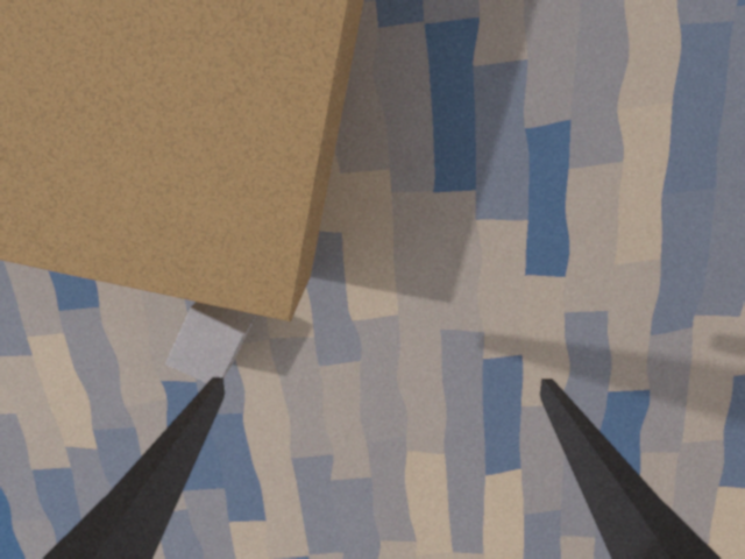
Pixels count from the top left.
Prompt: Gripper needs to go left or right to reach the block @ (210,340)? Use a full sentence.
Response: Relative to my fingers, the block @ (210,340) is on my left.

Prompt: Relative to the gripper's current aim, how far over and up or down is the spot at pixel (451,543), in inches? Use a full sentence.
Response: Getting the TCP in line with the spot at pixel (451,543) takes 1.4 inches to the right and 5.2 inches down.

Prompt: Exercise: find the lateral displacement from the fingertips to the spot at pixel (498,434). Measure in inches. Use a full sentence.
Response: Taken left-right from the claw, the spot at pixel (498,434) is located 2.2 inches to the right.

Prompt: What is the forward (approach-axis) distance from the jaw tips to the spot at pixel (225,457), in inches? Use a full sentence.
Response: The axial distance from the jaws to the spot at pixel (225,457) is 2.9 inches.

